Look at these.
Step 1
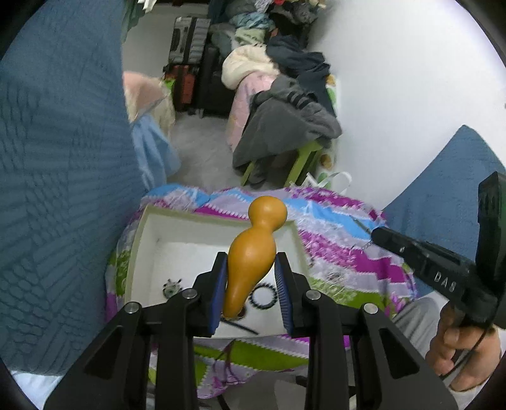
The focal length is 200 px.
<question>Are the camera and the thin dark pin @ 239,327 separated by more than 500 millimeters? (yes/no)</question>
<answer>no</answer>
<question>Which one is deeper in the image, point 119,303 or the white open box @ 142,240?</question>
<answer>the white open box @ 142,240</answer>
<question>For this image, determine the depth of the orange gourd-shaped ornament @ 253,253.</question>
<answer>108 millimeters</answer>
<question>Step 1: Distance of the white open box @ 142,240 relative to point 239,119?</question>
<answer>997 millimeters</answer>
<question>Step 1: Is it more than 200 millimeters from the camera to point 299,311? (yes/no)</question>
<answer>no</answer>
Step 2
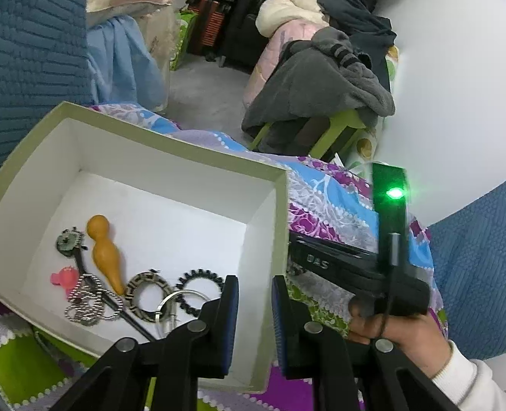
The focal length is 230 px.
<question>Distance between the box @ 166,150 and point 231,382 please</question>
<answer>190 millimeters</answer>
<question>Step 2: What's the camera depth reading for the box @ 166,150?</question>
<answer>195 millimeters</answer>
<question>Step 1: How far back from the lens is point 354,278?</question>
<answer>405 millimeters</answer>
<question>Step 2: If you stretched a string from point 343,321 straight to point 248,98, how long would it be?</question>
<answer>1100 millimeters</answer>
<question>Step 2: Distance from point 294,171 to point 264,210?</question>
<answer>144 millimeters</answer>
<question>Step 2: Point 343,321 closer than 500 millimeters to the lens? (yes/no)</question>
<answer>yes</answer>
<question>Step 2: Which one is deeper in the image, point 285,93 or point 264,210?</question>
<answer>point 285,93</answer>
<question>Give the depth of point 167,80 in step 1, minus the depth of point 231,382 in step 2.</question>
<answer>902 millimeters</answer>
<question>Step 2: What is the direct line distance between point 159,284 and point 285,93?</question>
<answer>682 millimeters</answer>
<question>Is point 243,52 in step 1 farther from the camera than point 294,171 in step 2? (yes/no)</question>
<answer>yes</answer>
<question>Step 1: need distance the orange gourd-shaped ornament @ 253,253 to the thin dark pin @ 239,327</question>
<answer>243 millimeters</answer>
